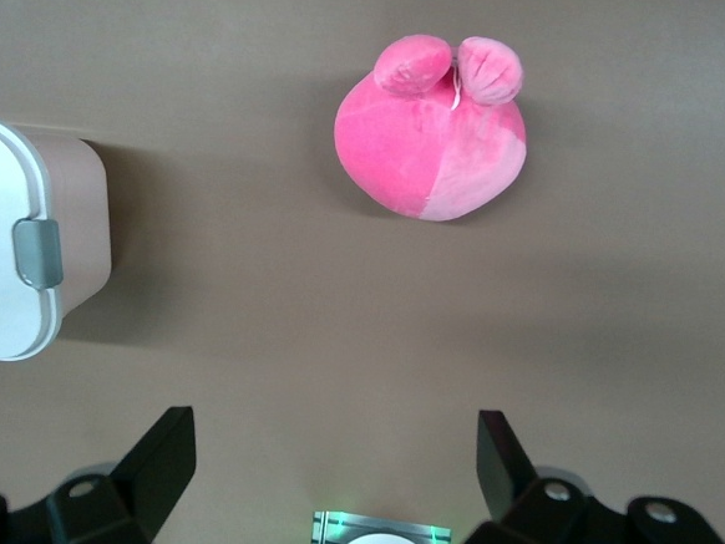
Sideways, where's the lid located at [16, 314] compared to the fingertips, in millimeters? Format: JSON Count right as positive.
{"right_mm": -325}

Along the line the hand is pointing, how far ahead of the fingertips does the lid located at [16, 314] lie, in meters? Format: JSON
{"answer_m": 0.290}

